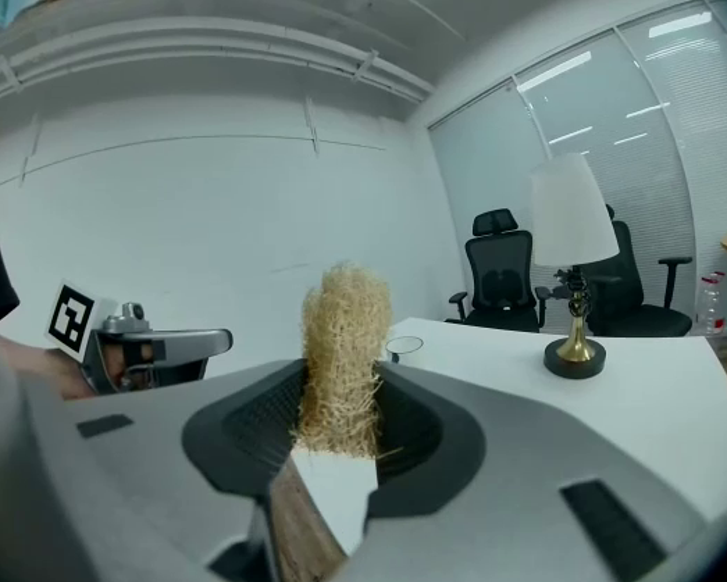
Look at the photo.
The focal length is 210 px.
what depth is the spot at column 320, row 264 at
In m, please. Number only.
1.61
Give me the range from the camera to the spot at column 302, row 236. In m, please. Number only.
1.52
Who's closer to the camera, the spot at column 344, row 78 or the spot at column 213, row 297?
spot at column 213, row 297
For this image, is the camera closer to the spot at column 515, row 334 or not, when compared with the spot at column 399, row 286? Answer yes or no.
Yes
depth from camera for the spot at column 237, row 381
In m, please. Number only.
0.07
